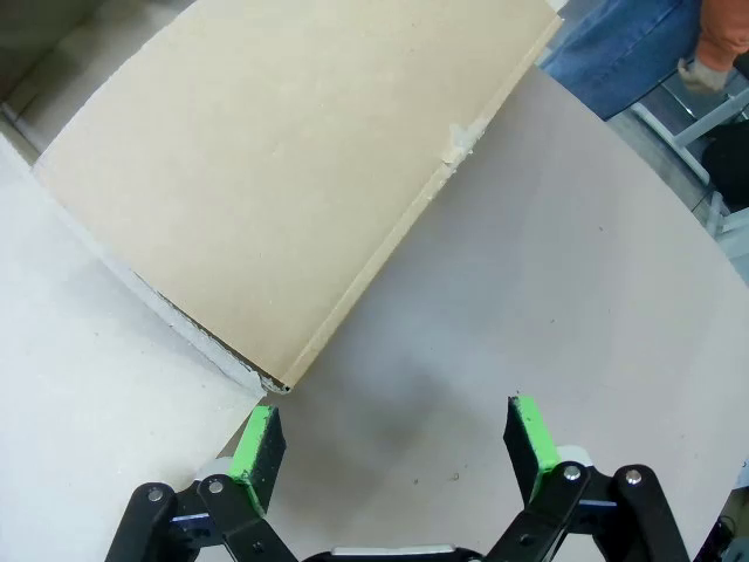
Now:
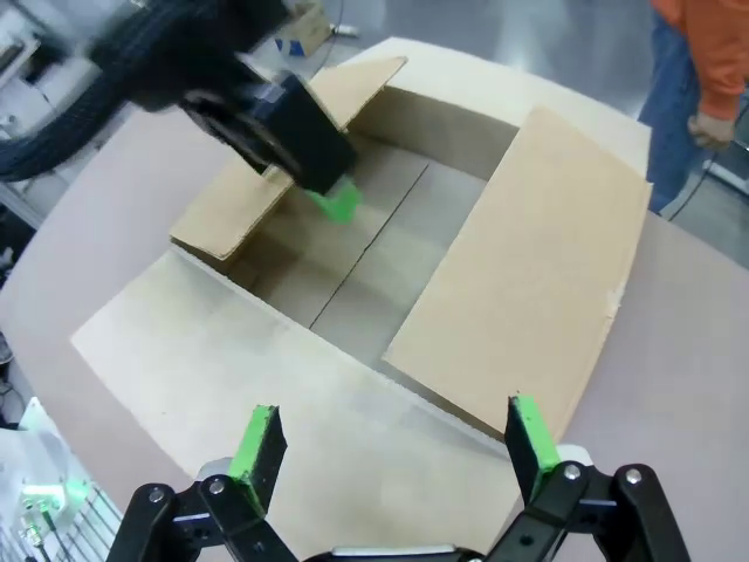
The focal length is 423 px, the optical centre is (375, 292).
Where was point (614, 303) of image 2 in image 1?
[461, 146]
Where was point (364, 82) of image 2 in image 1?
out of view
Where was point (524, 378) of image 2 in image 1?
[258, 232]
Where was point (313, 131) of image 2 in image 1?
out of view
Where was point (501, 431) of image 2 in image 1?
[200, 319]
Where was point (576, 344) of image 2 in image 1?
[373, 193]
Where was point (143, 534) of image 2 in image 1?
on the gripper
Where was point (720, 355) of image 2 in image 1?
[620, 285]
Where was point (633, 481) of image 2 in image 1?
on the gripper
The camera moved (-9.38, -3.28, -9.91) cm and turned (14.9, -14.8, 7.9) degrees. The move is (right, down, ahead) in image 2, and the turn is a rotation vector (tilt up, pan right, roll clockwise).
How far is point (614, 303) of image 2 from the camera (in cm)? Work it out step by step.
In image 1: (461, 146)
Lens distortion: too large to triangulate
Estimated depth ≈ 26.3 cm
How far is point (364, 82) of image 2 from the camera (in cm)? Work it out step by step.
In image 1: out of view, so can't triangulate
Estimated depth ≈ 34.0 cm
